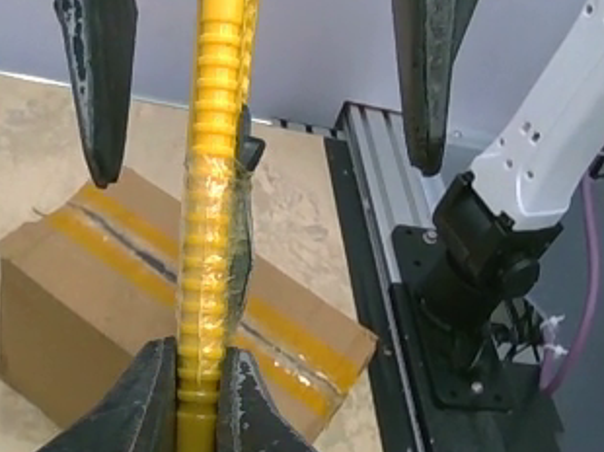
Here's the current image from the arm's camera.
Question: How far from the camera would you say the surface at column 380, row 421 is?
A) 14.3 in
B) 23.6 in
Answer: B) 23.6 in

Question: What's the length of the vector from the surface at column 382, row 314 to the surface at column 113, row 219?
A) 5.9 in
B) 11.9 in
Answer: B) 11.9 in

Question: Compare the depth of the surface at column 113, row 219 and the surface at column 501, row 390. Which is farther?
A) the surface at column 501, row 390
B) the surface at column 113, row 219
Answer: A) the surface at column 501, row 390

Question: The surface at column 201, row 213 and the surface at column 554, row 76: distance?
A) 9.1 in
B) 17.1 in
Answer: B) 17.1 in

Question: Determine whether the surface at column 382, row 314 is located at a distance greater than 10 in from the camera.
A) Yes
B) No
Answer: A) Yes

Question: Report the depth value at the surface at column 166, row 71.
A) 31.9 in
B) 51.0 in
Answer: A) 31.9 in

